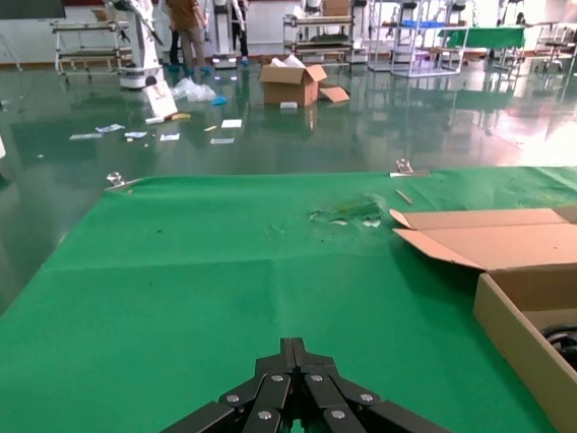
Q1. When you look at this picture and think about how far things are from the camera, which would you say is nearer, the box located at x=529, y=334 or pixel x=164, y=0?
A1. The box located at x=529, y=334.

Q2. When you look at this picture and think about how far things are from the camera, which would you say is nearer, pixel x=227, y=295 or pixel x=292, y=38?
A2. Pixel x=227, y=295.

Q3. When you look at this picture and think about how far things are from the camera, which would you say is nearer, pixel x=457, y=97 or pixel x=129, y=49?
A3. Pixel x=457, y=97.

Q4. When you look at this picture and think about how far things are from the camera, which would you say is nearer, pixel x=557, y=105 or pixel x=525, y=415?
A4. Pixel x=525, y=415.

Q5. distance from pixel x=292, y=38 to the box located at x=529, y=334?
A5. 542 centimetres.

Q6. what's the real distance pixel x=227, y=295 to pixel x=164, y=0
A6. 531 centimetres.

